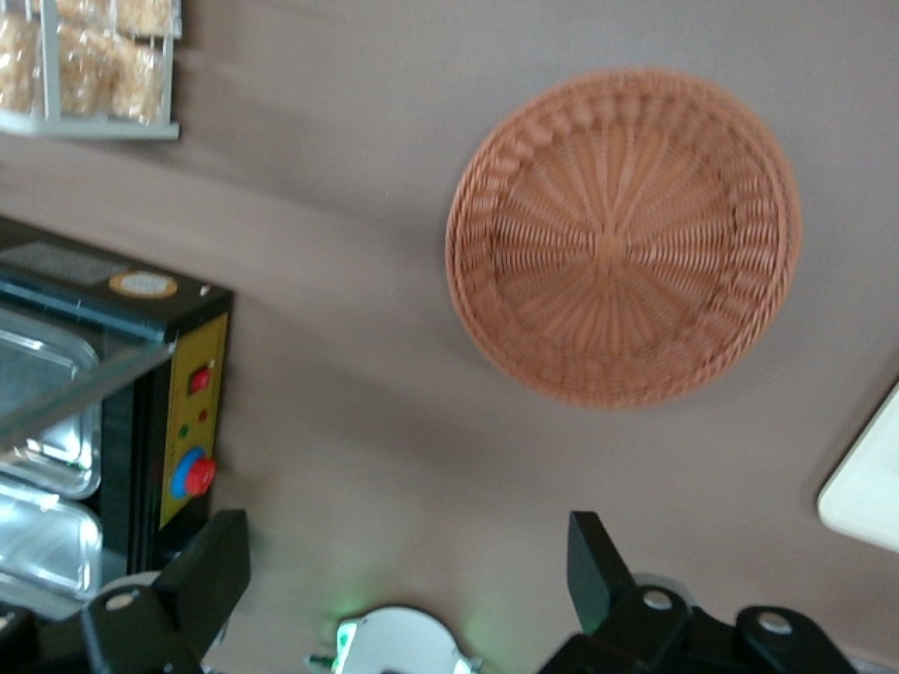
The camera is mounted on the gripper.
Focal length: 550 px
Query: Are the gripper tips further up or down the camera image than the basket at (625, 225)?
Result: Down
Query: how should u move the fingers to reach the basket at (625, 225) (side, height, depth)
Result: Right 17.2 centimeters, up 10.4 centimeters and forward 35.6 centimeters
